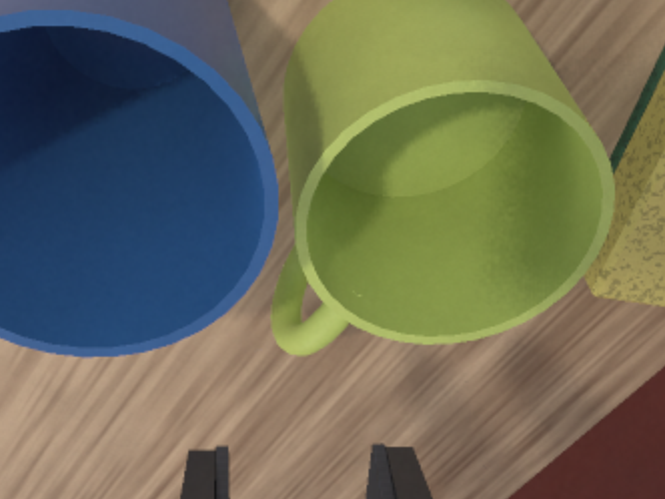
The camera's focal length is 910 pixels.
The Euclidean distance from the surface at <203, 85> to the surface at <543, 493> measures 615mm.
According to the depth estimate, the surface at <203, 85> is 272mm from the camera.
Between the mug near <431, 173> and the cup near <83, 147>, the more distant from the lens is the mug.
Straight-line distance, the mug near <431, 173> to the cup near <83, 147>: 120mm.
